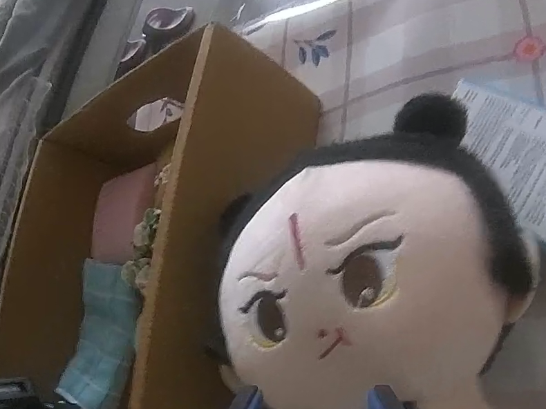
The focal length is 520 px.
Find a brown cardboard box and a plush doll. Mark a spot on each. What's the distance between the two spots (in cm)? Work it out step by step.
Brown cardboard box: pixel (245, 120), depth ~ 30.9 cm
Plush doll: pixel (383, 260), depth ~ 18.5 cm
Difference across the image ~ 11.4 cm
Depth difference = 30.9 - 18.5 = 12.4 cm
Straight-line distance = sqrt(difference across the image**2 + depth difference**2) = sqrt(11.4**2 + 12.4**2) = 16.8 cm
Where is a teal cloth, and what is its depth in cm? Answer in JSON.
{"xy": [91, 382], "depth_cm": 42.5}
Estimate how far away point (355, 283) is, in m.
0.187
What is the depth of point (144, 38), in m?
1.475
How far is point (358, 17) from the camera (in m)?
0.370
